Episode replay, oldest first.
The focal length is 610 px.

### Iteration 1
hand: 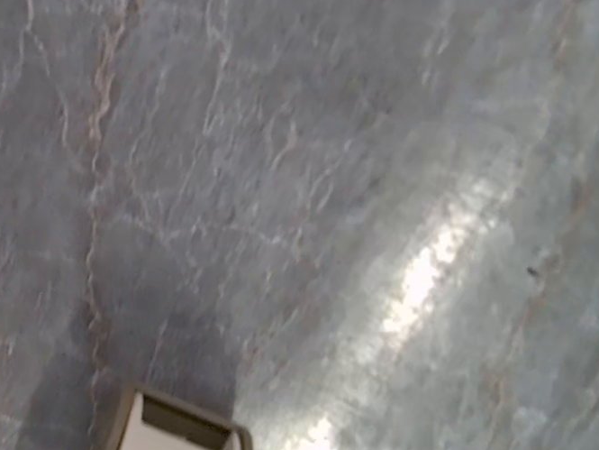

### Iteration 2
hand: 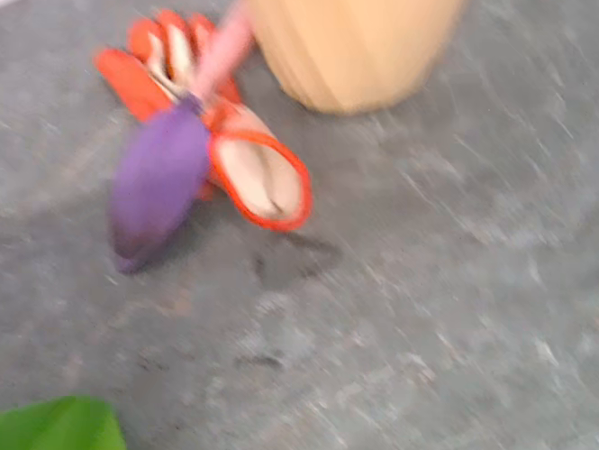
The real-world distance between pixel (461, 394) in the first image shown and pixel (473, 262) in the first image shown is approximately 3 cm.
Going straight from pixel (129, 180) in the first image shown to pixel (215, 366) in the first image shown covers 4 cm.
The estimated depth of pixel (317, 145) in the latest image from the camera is 42 cm.
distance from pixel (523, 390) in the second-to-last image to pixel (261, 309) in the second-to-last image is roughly 6 cm
